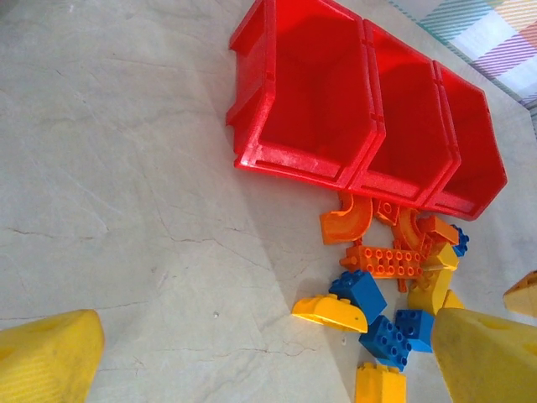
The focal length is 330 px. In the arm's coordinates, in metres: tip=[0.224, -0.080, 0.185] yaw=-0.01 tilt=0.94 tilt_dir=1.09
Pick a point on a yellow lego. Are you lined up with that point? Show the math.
Yellow lego: at (325, 310)
Where the gripper would land, going straight down: (135, 325)
Gap right in the picture ≈ 0.145 m
Gap up in the picture ≈ 0.011 m
Picture right, in the arm's axes = (cos(yaw), sin(yaw)) = (cos(-0.01), sin(-0.01)) = (1.000, -0.010)
Picture up, in the arm's axes = (-sin(yaw), cos(yaw)) = (0.010, 1.000)
Move = gap right × picture right + gap up × picture up = 0.145 × (1.000, -0.010) + 0.011 × (0.010, 1.000) = (0.145, 0.010) m
New position = tip + move = (0.224, -0.080) + (0.145, 0.010) = (0.369, -0.070) m
Length of the move = √(0.145² + 0.010²) = 0.145 m
Lined up (within 0.02 m)? 0.145 ≥ 0.02, so no
